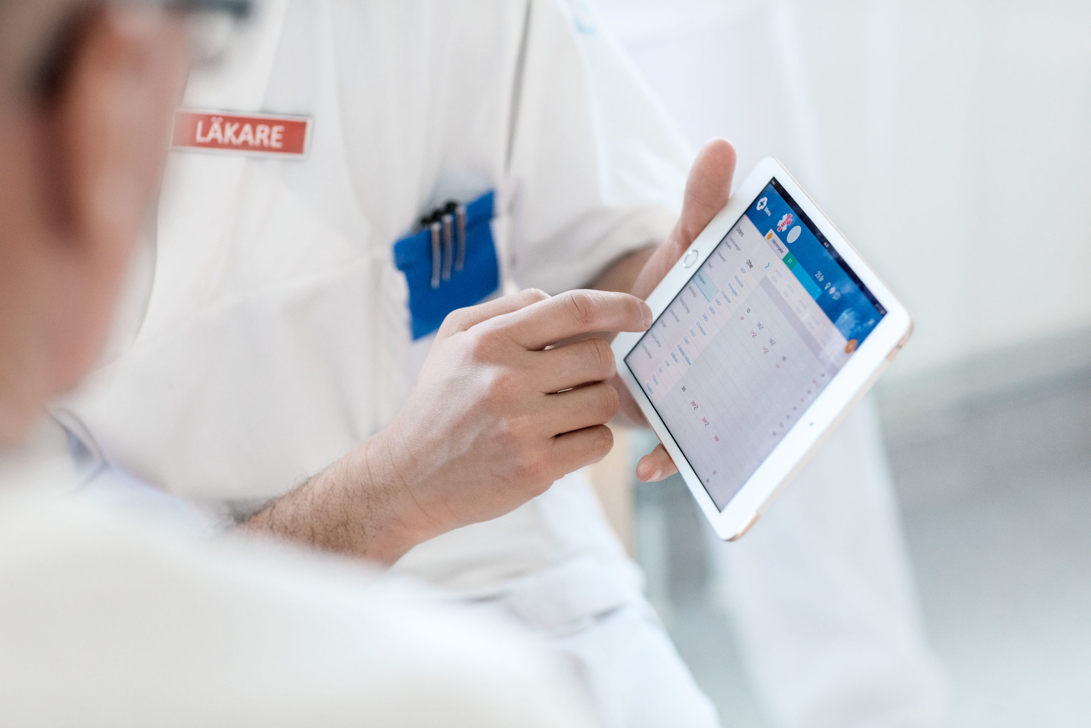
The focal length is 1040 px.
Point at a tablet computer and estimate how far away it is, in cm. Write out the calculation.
Pixel: (757, 347)
Edge pixels: (705, 514), (809, 200)
Span in the image = √((809 − 705)² + (514 − 200)²) = 331 px
Actual span ≈ 18.1 cm
Distance = focal length × actual span ÷ span in the image = 1040 × 18.1 ÷ 331 = 56.9 cm
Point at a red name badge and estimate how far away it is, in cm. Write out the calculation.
Pixel: (241, 133)
Edge pixels: (174, 129), (308, 137)
Span in the image = √((308 − 174)² + (137 − 129)²) = 134 px
Actual span ≈ 8.0 cm
Distance = focal length × actual span ÷ span in the image = 1040 × 8.0 ÷ 134 = 62.1 cm
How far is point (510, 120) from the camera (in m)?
0.70
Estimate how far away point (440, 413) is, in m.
0.59
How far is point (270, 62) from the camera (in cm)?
62.9
